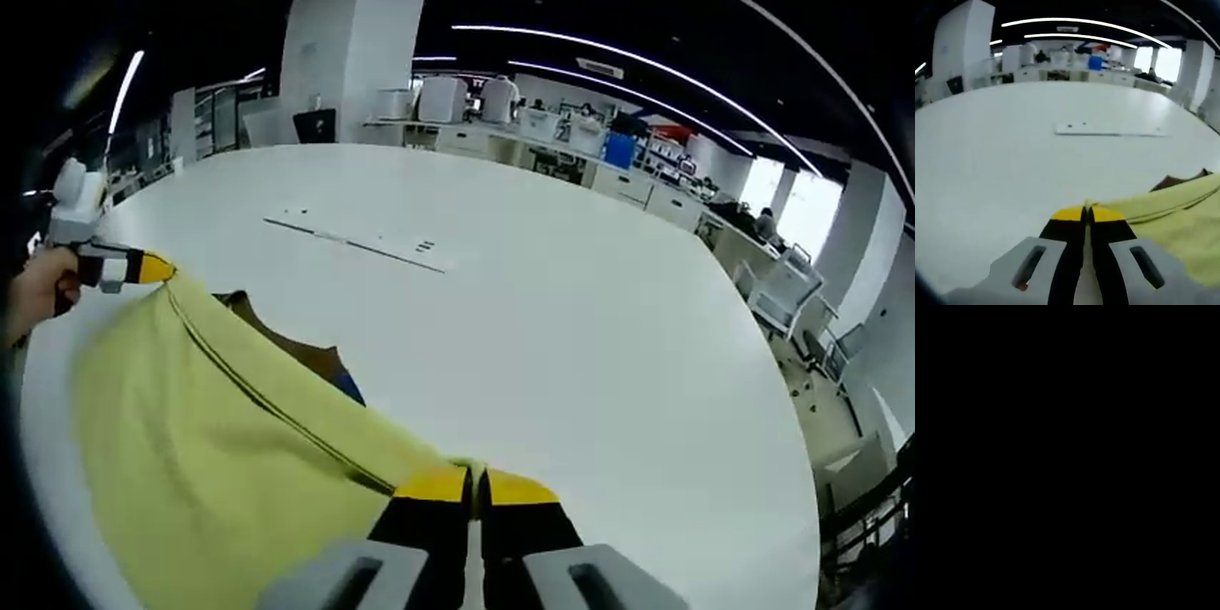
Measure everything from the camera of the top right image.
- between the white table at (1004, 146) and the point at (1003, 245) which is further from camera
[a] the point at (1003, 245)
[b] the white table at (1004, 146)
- b
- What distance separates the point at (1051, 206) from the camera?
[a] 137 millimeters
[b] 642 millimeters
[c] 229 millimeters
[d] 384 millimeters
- a
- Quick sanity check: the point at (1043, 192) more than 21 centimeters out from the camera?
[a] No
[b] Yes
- a
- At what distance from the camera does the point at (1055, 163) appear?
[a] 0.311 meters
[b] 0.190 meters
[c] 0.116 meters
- b
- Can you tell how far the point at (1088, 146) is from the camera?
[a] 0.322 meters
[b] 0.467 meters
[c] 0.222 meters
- c
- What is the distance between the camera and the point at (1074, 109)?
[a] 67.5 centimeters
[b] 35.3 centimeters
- b
